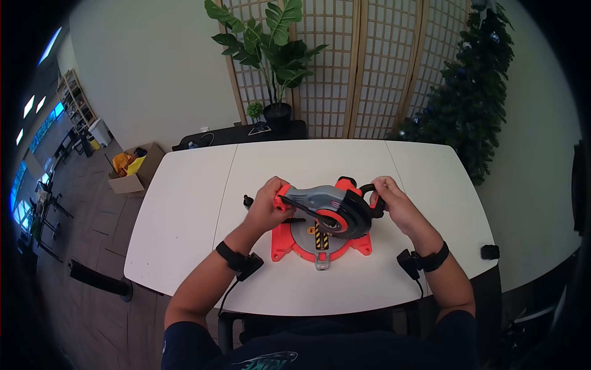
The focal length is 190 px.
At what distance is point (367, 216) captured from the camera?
0.298m

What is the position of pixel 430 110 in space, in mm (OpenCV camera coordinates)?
(764, -455, 842)

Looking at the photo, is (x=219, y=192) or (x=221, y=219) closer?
(x=221, y=219)

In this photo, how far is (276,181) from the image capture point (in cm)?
37.2

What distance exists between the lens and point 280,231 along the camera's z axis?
0.464 meters

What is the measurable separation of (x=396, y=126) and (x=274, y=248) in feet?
4.374

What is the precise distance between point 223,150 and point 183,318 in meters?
0.614

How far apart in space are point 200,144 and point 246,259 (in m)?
1.133

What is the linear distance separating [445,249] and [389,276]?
0.185m

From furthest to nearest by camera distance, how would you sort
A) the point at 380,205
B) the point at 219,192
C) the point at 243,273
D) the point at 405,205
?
1. the point at 219,192
2. the point at 243,273
3. the point at 380,205
4. the point at 405,205

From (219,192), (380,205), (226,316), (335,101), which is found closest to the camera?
(380,205)

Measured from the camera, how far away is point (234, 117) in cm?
140.7

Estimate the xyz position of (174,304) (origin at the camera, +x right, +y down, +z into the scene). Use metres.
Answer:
(-0.234, 0.218, 0.245)

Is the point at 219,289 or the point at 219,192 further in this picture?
the point at 219,192

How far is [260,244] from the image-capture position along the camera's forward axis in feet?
1.543

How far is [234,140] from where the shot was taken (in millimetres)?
1171

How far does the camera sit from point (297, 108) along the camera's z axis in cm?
122.5

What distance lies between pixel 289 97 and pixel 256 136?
0.345 metres

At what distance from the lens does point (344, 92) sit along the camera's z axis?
1.115 metres

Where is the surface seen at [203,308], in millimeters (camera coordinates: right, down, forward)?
(-181, 227, 270)

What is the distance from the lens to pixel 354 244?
445 mm

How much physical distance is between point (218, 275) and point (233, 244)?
6.8 cm

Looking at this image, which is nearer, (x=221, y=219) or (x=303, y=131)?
(x=221, y=219)
